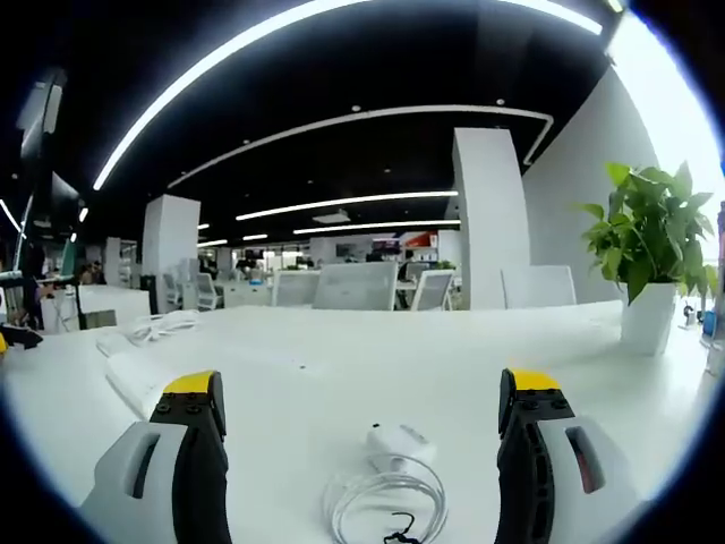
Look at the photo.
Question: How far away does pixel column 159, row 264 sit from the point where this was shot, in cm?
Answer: 344.1

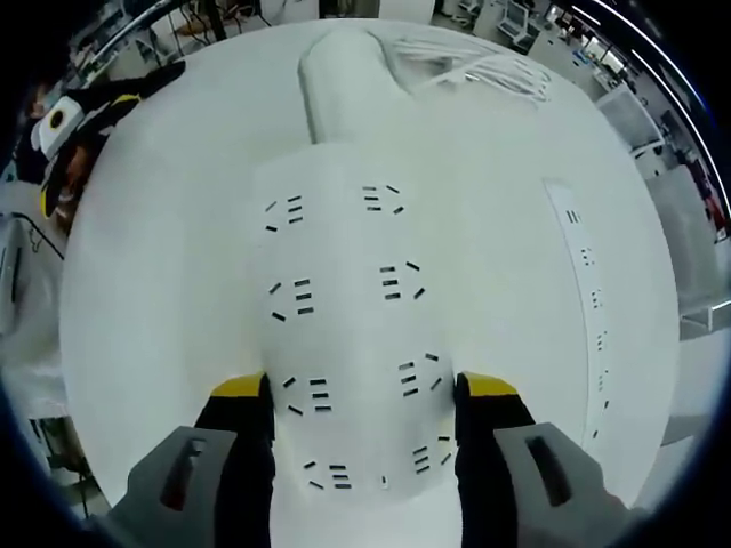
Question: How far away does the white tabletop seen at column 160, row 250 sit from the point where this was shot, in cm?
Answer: 14.1

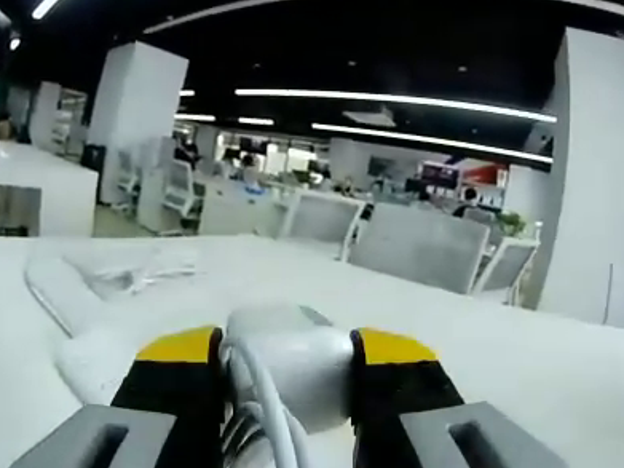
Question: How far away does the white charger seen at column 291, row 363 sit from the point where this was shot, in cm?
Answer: 9.7

